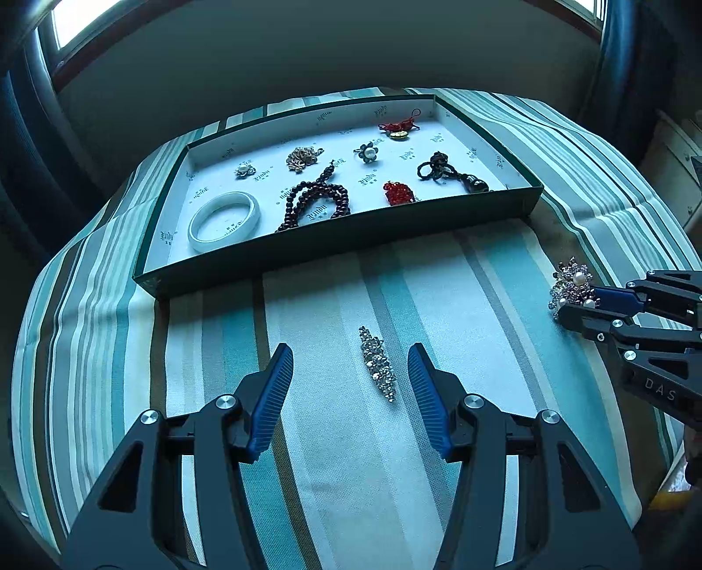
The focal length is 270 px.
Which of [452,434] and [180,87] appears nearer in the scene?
[452,434]

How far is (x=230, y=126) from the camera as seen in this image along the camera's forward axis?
0.39m

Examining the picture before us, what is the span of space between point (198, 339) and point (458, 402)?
0.16 meters

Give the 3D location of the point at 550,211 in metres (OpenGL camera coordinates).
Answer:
(0.192, 0.069, -0.201)

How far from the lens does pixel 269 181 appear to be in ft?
0.81

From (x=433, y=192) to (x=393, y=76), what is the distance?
1.690 feet

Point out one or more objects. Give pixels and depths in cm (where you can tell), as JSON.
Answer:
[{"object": "white bangle", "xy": [223, 221]}, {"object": "green tray", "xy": [333, 241], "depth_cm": 17.5}, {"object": "red charm", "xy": [399, 192], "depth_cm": 20.6}, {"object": "rhinestone clip", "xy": [377, 368], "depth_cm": 14.0}]

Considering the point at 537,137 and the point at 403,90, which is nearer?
the point at 537,137

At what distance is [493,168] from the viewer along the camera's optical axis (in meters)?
0.23

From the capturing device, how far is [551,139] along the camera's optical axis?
29.2 cm

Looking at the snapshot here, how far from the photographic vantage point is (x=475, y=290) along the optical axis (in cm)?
16.7

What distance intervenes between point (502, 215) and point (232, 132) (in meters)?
0.31

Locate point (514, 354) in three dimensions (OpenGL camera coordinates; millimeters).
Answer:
(101, -44, -140)

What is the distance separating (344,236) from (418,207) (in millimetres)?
52

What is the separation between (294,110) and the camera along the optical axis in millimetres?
271

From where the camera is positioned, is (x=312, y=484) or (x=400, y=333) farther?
(x=400, y=333)

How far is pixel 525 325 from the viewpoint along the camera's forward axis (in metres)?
0.15

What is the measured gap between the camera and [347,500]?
0.11 metres
